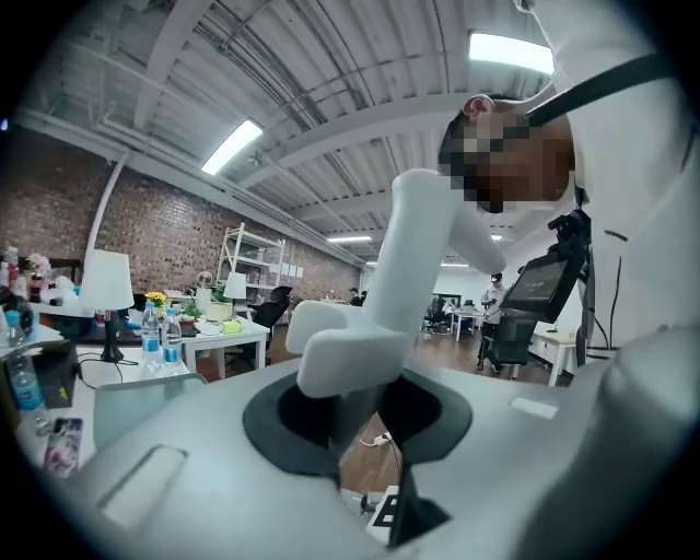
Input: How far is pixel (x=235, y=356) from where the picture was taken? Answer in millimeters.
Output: About 1670 millimeters.
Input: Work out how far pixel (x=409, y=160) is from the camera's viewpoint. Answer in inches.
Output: About 80 inches.
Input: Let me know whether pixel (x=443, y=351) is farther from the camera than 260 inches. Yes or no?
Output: No.
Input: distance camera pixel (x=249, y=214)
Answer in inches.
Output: About 115 inches.
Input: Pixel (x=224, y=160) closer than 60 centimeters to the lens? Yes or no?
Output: No.
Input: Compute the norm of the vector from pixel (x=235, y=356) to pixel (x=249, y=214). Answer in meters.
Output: About 2.64 meters.
